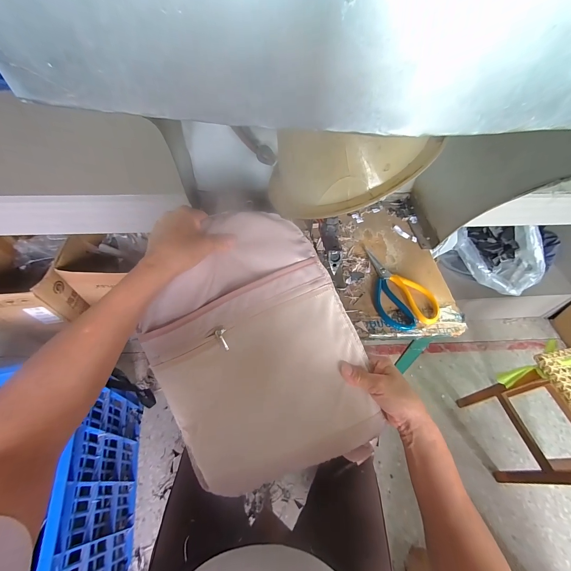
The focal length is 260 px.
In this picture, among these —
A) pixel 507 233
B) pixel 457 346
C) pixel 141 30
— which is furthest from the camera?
pixel 457 346

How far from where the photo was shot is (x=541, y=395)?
1141 mm

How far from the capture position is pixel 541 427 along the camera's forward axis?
1.090 metres

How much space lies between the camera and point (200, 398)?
370mm

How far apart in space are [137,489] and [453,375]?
1.364m

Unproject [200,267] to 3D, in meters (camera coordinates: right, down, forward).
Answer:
(-0.111, -0.023, 0.344)

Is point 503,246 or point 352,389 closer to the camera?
point 352,389

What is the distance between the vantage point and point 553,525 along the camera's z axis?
898mm

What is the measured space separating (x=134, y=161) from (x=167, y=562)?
157.3 centimetres

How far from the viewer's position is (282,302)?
363 mm

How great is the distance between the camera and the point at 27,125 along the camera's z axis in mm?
997

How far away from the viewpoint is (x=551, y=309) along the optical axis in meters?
1.337

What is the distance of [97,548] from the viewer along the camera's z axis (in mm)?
681

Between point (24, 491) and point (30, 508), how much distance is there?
2.1 centimetres

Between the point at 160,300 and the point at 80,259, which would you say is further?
the point at 80,259

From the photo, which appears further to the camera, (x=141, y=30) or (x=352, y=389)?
(x=352, y=389)

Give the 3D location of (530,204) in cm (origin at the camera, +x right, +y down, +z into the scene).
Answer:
(83.7, -27.6, 89.8)

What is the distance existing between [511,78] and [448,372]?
1.370 m

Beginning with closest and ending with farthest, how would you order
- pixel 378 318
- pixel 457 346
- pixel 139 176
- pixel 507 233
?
pixel 378 318
pixel 507 233
pixel 457 346
pixel 139 176

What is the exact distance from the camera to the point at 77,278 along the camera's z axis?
0.899 m

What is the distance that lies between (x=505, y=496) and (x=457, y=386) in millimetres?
393

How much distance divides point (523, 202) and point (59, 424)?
4.206 feet

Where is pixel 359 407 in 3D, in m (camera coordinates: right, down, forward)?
(0.101, 0.165, 0.355)
